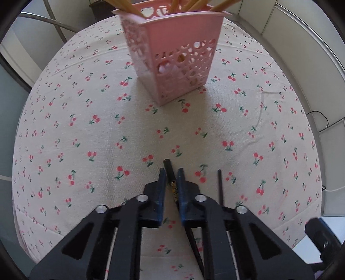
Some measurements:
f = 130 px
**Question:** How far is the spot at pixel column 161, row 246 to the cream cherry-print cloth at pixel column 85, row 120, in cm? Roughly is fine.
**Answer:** 17 centimeters

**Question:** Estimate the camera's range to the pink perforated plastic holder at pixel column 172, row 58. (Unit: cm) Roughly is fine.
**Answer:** 9 centimeters

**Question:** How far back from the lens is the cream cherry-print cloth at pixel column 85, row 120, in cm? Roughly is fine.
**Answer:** 14 centimeters

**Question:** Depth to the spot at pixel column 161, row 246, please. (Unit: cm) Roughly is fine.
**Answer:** 10 centimeters

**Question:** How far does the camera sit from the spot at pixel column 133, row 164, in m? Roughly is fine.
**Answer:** 0.13 meters

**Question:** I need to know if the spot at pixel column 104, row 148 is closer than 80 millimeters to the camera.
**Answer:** no

